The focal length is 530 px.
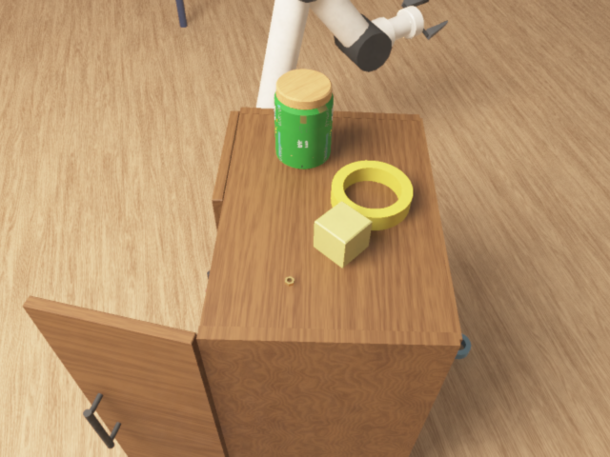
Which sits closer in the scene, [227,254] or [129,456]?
[227,254]

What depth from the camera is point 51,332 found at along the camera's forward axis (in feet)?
2.038

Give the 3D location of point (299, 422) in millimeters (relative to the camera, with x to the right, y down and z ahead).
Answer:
(-7, 263, 723)

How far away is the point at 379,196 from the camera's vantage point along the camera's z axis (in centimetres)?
70.2

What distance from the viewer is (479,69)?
185.7cm

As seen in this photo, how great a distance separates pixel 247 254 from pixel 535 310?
2.735 feet

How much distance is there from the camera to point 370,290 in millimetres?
602

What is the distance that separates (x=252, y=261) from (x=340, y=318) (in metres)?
0.127

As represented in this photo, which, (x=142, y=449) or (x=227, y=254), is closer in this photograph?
(x=227, y=254)

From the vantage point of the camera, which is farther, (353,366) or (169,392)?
(169,392)

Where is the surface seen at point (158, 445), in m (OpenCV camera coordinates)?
(-0.229, 0.341, 0.851)

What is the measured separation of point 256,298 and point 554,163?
4.121ft

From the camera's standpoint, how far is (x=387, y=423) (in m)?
0.719

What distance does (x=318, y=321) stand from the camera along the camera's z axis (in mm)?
576

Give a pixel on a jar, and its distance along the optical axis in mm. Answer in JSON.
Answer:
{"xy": [303, 118], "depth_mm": 663}

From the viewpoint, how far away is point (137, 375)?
65.6cm

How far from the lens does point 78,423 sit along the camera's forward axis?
102.5cm

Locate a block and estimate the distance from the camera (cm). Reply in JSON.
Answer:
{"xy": [341, 233], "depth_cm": 59.6}

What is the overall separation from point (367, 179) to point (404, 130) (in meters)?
0.128
